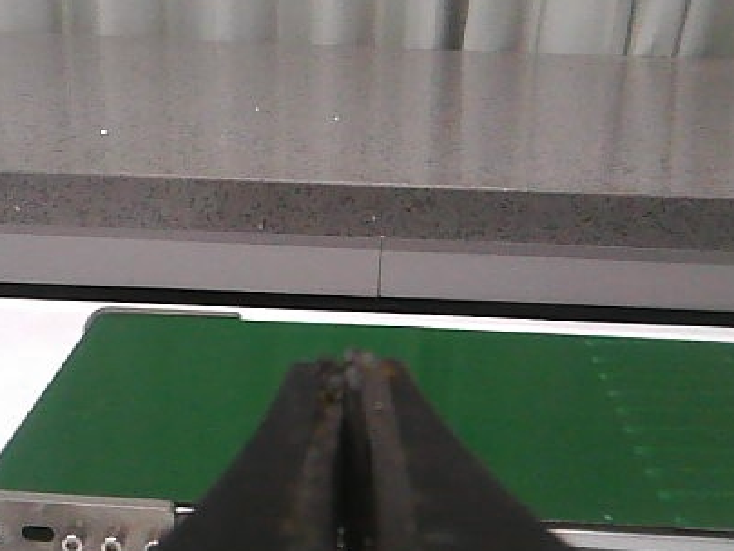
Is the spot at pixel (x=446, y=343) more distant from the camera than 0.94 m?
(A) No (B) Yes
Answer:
A
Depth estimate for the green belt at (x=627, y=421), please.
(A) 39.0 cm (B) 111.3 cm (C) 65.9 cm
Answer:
A
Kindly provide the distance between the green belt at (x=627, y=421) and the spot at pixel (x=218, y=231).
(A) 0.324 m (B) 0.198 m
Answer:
A
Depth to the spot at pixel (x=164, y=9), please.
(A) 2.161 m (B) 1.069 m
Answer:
B
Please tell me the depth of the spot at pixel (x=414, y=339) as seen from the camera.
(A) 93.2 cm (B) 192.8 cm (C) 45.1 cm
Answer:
C
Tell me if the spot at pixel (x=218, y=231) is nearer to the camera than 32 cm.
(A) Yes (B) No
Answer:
B
